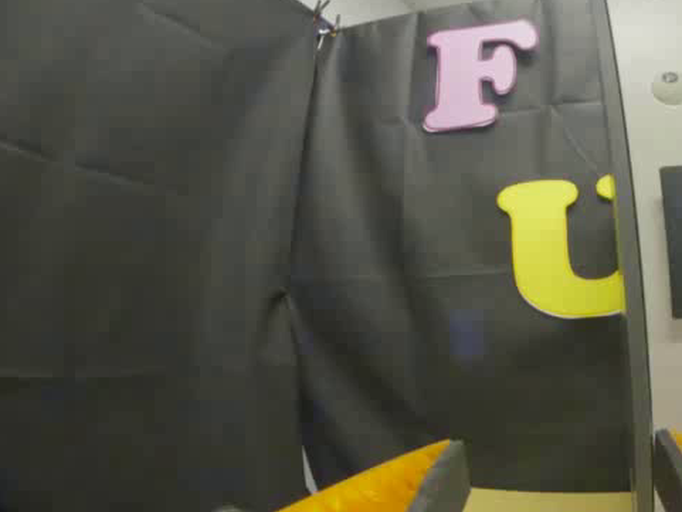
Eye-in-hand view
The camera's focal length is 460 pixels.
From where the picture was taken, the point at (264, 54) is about 115.2 centimeters away.
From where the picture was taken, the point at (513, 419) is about 88.7 centimeters away.
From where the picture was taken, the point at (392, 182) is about 109.9 centimeters away.
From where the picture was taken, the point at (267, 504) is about 95.3 centimeters away.
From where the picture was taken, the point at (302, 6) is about 127.3 centimeters away.
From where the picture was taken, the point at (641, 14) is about 35.5 centimeters away.
